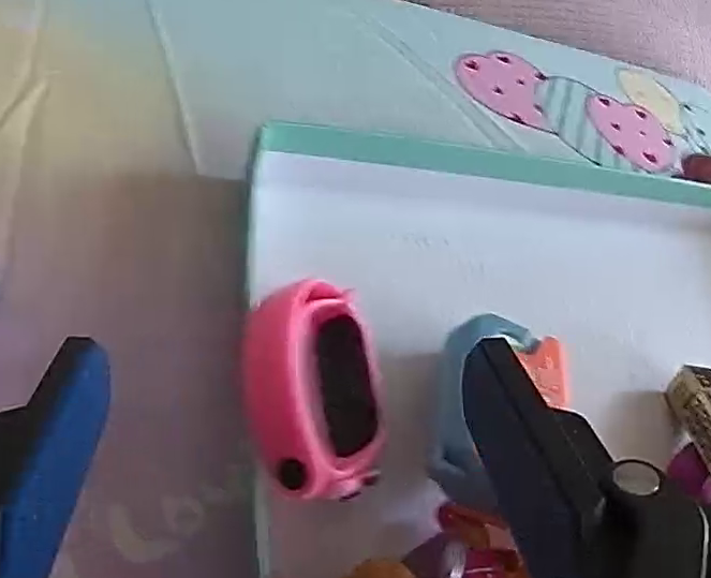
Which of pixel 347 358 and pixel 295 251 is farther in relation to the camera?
pixel 295 251

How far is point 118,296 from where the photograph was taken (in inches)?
7.60

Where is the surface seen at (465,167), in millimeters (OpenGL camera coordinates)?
(42, 44, -242)

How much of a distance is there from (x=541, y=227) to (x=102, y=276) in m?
0.173

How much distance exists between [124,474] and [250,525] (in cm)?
3.7

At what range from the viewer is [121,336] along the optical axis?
0.188 meters

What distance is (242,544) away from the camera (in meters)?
0.173

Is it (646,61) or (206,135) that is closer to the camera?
(206,135)

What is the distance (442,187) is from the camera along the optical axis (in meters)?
0.246

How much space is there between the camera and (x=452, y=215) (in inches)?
9.96

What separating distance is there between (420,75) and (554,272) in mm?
115

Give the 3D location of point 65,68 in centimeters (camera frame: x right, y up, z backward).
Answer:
(-11.1, 8.3, -22.6)

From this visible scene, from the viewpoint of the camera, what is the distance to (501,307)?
9.45 inches

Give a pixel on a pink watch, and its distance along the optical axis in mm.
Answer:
(315,390), 159 mm

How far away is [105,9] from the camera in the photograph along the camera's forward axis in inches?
9.87

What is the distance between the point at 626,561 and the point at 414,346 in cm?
15.1

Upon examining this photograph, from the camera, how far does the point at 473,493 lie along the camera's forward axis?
0.538ft

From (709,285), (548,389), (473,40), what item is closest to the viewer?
(548,389)
